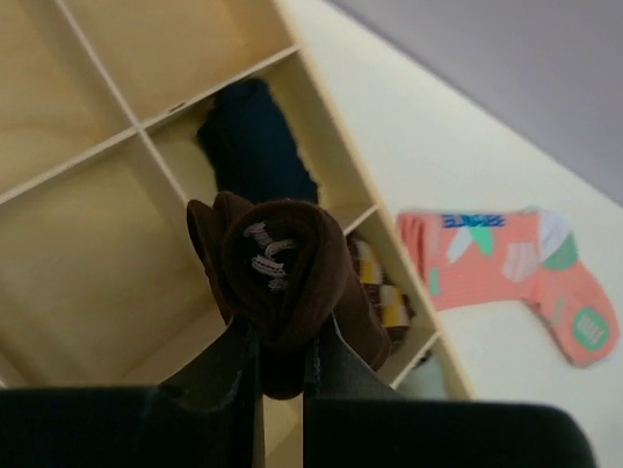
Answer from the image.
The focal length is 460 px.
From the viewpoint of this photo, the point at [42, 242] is 22.9 cm away.
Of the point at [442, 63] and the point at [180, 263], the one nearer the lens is the point at [180, 263].
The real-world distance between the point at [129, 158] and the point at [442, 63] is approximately 26.6 cm.
